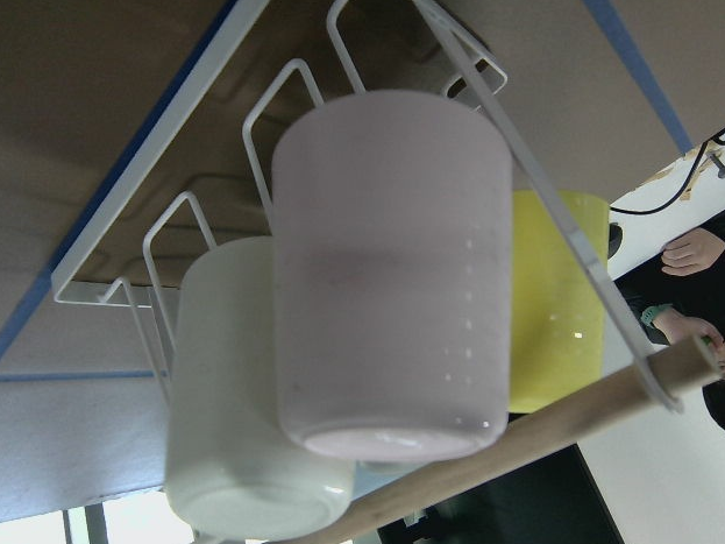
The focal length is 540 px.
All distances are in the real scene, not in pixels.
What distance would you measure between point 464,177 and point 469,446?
0.216ft

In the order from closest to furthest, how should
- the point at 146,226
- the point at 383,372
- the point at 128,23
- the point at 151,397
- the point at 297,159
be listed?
the point at 383,372 < the point at 297,159 < the point at 128,23 < the point at 146,226 < the point at 151,397

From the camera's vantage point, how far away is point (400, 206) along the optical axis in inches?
4.96

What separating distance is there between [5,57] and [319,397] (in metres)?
0.161

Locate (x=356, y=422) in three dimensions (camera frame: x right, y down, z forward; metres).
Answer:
(-0.001, 0.033, 0.119)

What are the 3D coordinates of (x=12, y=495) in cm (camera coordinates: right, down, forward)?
(-37.8, 24.2, 58.1)

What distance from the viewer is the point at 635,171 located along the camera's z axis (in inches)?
17.59

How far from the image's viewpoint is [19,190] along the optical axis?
23.2cm

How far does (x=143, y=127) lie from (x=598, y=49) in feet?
0.784

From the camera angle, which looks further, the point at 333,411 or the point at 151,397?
the point at 151,397

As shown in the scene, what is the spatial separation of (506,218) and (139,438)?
540 millimetres

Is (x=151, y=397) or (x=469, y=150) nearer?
(x=469, y=150)

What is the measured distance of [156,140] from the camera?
22.9 centimetres

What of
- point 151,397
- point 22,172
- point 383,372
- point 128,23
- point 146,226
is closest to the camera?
point 383,372

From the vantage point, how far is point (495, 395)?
5.07 inches

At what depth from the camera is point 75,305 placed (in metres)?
0.321

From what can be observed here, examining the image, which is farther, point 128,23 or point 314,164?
point 128,23

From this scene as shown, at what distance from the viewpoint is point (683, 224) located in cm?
97.0

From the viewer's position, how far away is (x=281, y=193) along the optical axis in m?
0.145

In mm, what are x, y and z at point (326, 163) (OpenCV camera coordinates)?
(-9, -27, 133)

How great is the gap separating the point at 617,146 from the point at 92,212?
352mm

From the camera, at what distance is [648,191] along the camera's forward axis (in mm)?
758

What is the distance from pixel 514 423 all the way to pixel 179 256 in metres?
0.217
